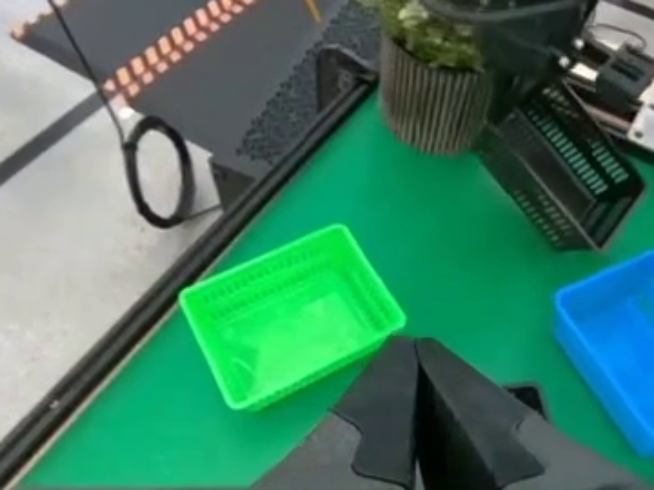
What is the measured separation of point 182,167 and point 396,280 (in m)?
1.20

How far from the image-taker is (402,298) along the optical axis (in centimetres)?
54.9

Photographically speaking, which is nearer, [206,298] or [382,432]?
[382,432]

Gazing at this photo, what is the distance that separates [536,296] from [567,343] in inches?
2.49

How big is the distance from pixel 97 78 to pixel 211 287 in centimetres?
162.7

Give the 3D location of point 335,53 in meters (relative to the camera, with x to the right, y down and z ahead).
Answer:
(0.011, -0.230, 0.710)

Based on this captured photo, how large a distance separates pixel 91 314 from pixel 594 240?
4.161 ft

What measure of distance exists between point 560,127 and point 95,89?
167.5cm

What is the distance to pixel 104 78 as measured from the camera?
1.89 meters

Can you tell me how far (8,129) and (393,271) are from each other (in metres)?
1.64

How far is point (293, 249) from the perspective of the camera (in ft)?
1.69

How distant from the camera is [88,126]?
5.943ft

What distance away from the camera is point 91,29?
202.1cm

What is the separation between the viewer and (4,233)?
1613 millimetres

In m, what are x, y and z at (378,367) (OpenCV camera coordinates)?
(0.008, 0.018, 0.086)

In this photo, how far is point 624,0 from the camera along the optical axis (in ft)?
6.77

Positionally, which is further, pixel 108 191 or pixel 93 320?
pixel 108 191

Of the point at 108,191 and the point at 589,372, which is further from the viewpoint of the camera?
the point at 108,191

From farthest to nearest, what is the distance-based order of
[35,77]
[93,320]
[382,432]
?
[35,77] > [93,320] > [382,432]

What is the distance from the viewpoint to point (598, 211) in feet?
1.79

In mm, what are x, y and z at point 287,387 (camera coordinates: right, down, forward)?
(-29, 109, 450)

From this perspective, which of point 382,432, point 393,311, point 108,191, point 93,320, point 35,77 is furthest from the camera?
point 35,77

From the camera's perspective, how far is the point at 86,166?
1.73 meters
